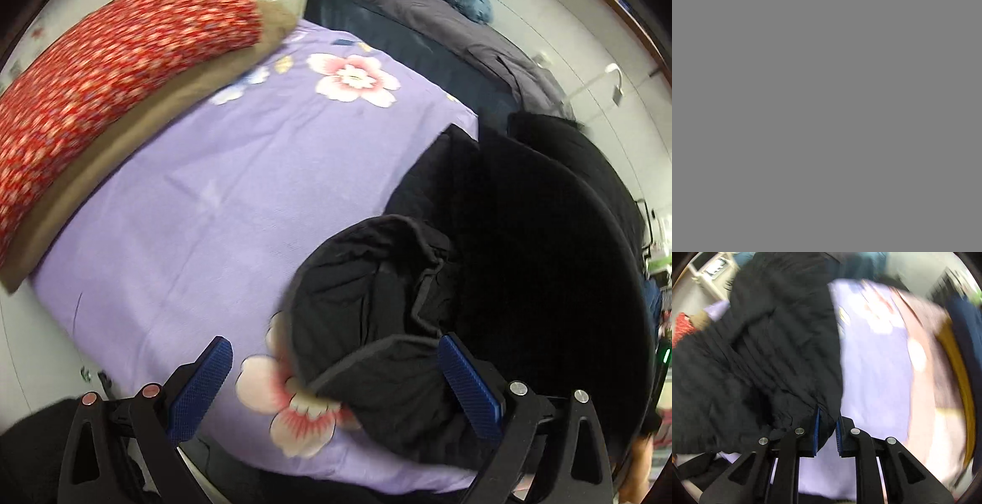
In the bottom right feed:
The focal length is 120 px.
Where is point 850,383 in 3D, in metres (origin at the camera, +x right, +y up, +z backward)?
(0.054, -0.012, -0.266)

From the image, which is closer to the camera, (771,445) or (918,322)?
(771,445)

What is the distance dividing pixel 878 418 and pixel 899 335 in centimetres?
23.4

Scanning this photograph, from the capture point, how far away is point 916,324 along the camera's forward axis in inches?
10.96

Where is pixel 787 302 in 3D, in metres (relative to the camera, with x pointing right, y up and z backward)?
(-0.073, 0.140, -0.181)

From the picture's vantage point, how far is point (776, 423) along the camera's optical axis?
183 millimetres

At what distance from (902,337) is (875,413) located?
22.5cm

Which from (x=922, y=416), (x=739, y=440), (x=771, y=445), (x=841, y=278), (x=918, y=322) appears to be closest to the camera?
(x=771, y=445)

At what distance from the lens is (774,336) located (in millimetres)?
177

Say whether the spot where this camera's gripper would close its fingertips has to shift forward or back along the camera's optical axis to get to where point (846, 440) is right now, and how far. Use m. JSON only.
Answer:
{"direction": "back", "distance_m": 0.063}

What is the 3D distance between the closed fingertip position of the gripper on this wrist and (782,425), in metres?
0.104

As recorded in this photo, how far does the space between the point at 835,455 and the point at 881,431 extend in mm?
118

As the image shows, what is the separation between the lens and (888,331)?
11.23 inches

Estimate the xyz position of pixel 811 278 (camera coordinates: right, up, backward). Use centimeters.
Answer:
(-3.0, 19.9, -17.8)

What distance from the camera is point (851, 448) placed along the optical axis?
62mm

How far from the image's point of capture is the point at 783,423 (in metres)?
0.183

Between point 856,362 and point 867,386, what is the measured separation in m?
0.063

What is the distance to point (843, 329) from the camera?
298 millimetres

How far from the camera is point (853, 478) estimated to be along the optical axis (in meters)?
0.211

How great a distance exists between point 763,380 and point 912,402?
33.7 cm

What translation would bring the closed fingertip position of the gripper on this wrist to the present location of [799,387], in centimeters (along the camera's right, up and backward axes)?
(-4.3, 2.2, -4.6)

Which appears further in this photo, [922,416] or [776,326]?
[922,416]

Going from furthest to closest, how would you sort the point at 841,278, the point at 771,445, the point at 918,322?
the point at 841,278 > the point at 918,322 > the point at 771,445

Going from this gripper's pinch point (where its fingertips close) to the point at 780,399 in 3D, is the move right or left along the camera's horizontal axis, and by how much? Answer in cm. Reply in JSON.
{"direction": "left", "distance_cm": 7.8}

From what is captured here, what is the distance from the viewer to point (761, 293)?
0.172 m

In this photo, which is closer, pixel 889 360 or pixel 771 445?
pixel 771 445

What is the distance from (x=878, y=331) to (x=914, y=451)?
347mm
